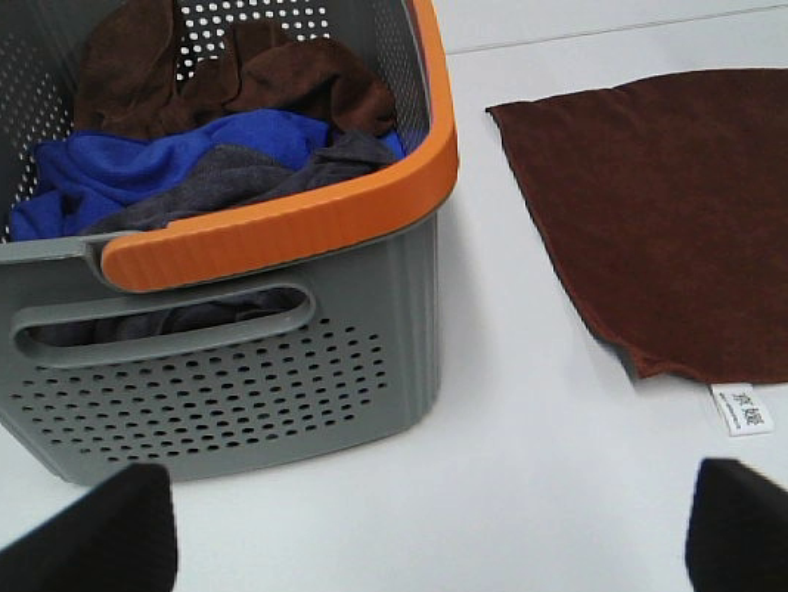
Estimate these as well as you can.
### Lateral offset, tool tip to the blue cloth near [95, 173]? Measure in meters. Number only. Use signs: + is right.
-0.204

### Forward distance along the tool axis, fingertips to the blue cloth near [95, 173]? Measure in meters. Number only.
0.361

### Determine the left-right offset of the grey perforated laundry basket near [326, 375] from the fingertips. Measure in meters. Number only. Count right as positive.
-0.048

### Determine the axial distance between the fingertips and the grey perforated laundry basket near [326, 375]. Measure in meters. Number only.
0.221

